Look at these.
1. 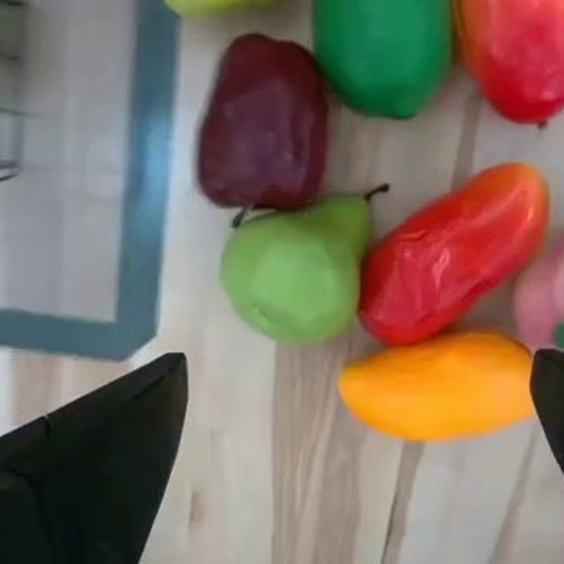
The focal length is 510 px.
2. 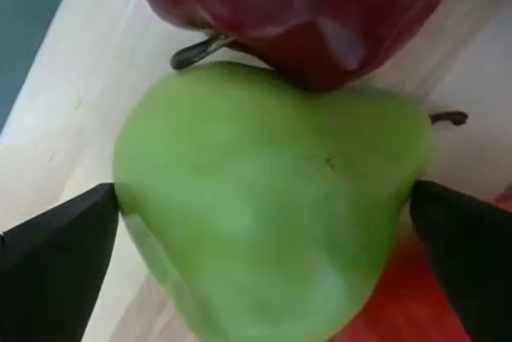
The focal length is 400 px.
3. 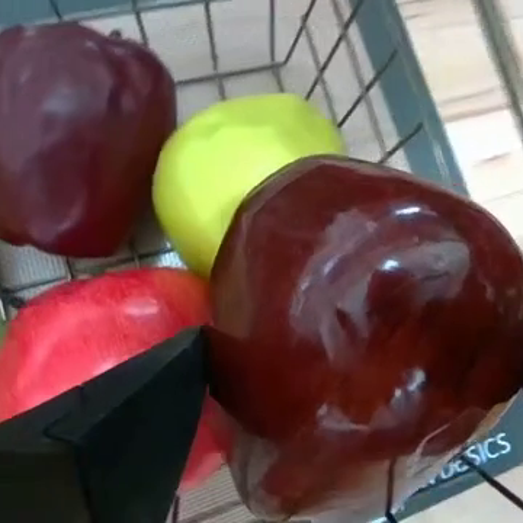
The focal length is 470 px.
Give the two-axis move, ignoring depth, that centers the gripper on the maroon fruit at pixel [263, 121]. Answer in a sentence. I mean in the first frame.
Before approaching the maroon fruit at pixel [263, 121], the arm must first move 33 millimetres left and 47 millimetres up.
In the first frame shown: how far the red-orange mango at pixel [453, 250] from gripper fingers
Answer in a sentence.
The Euclidean distance from the gripper fingertips to the red-orange mango at pixel [453, 250] is 147 millimetres.
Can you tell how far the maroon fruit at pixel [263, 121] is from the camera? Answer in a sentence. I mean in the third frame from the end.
From where the picture was taken, the maroon fruit at pixel [263, 121] is about 231 millimetres away.
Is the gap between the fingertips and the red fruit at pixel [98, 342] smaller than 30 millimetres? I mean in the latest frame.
No.
